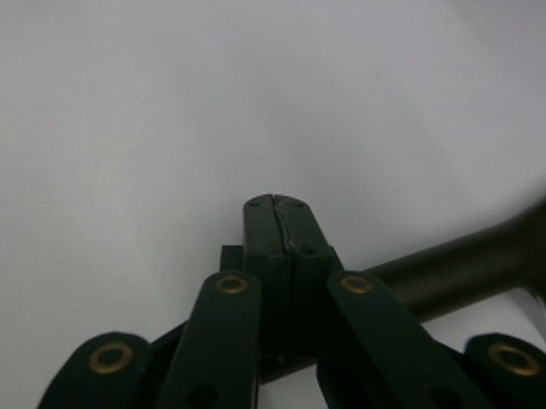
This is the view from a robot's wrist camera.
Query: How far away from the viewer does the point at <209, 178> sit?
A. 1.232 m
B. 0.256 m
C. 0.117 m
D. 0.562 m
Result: C
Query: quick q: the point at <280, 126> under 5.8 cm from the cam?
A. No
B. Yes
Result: A
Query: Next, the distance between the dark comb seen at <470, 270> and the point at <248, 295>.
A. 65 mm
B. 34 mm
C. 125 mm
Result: A
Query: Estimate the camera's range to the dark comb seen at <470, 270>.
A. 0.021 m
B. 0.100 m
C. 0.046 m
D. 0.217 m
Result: B
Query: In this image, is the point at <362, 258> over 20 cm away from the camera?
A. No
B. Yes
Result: A
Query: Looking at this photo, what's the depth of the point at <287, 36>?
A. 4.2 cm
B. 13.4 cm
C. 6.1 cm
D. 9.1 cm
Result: B
